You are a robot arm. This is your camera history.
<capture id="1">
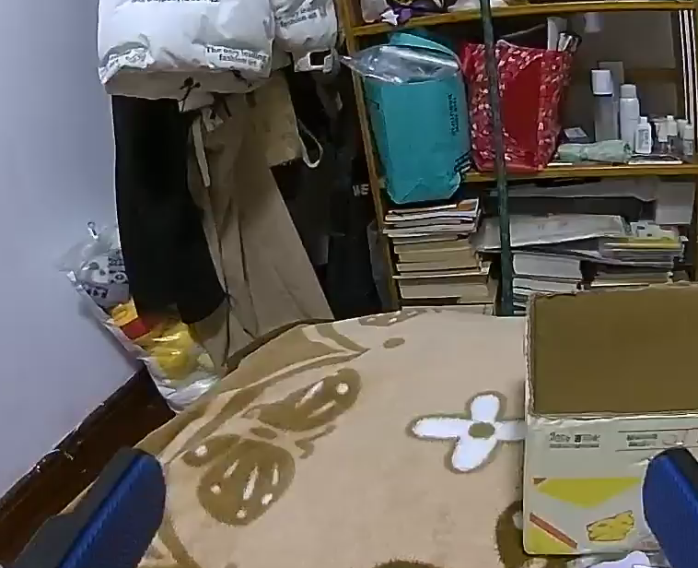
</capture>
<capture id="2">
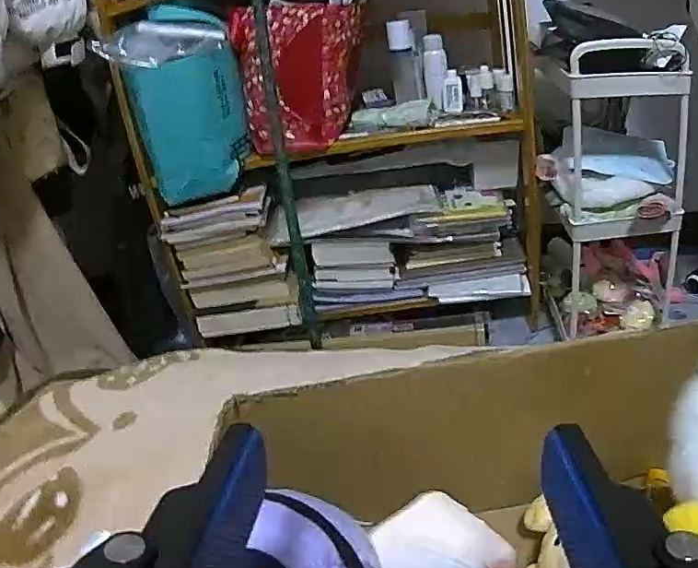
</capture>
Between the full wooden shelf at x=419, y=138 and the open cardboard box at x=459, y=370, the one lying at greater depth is the full wooden shelf.
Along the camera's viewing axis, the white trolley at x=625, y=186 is 79.1 cm out.
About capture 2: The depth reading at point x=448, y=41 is 104.1 cm.
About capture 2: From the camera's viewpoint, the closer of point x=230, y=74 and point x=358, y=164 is point x=230, y=74.
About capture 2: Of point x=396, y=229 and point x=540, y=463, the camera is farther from point x=396, y=229.
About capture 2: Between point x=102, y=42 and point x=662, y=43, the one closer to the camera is point x=662, y=43.
